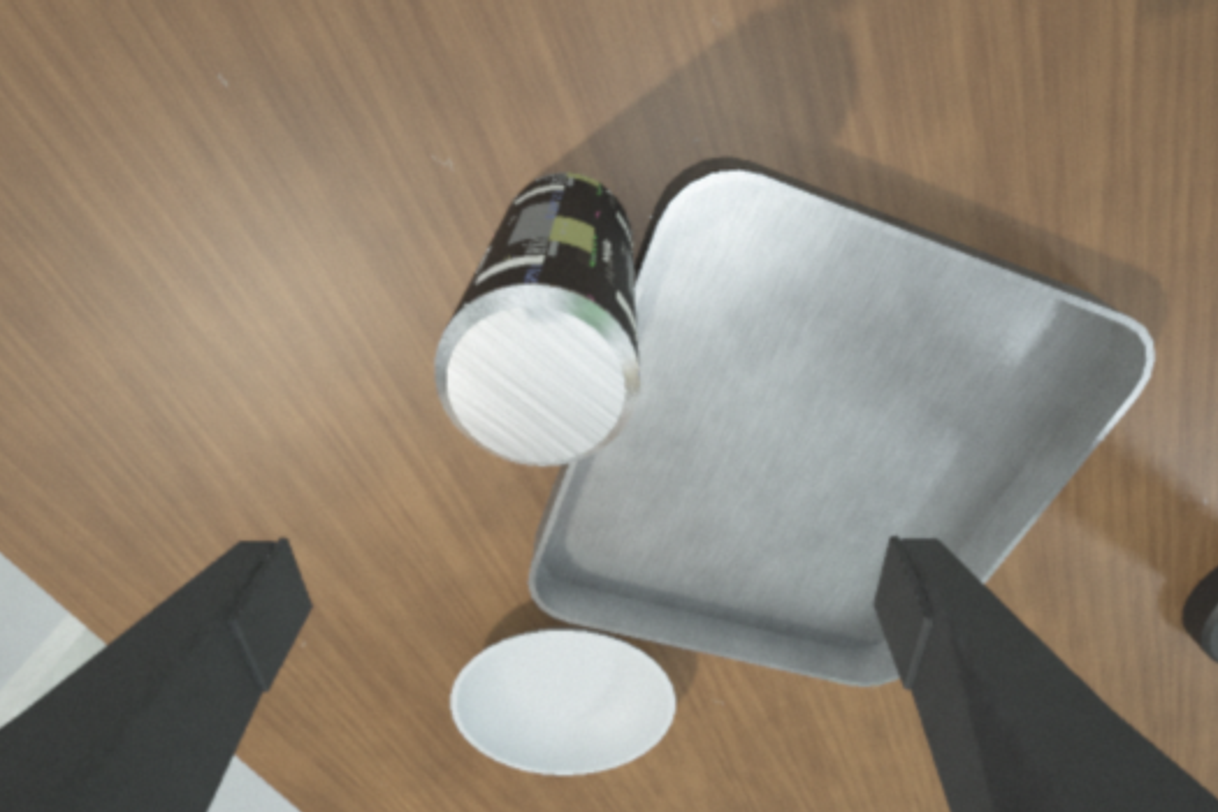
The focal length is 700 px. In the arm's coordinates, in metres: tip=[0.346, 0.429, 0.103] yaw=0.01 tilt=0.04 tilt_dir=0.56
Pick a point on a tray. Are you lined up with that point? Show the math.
Tray: at (822, 423)
Spot straight below the gripper: (599, 391)
Error right in the picture ≈ 0.102 m
Error up in the picture ≈ -0.092 m
Picture right, in the arm's axes = (cos(yaw), sin(yaw)) = (cos(0.01), sin(0.01)) = (1.000, 0.010)
Picture up, in the arm's axes = (-sin(yaw), cos(yaw)) = (-0.010, 1.000)
Move = error right × picture right + error up × picture up = 0.102 × (1.000, 0.010) + (-0.092) × (-0.010, 1.000) = (0.103, -0.091) m
New position = tip + move = (0.346, 0.429) + (0.103, -0.091) = (0.449, 0.338) m
Distance to move = √(0.103² + (-0.091)²) = 0.137 m
Lined up (within 0.02 m)? 0.137 ≥ 0.02, so no
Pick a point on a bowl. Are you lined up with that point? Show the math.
Bowl: at (562, 701)
Spot straight below the gripper: (599, 391)
Error right in the picture ≈ -0.038 m
Error up in the picture ≈ -0.295 m
Picture right, in the arm's axes = (cos(yaw), sin(yaw)) = (cos(0.01), sin(0.01)) = (1.000, 0.010)
Picture up, in the arm's axes = (-sin(yaw), cos(yaw)) = (-0.010, 1.000)
Move = error right × picture right + error up × picture up = -0.038 × (1.000, 0.010) + (-0.295) × (-0.010, 1.000) = (-0.035, -0.295) m
New position = tip + move = (0.346, 0.429) + (-0.035, -0.295) = (0.311, 0.134) m
Distance to move = √((-0.035)² + (-0.295)²) = 0.297 m
Lined up (within 0.02 m)? 0.297 ≥ 0.02, so no
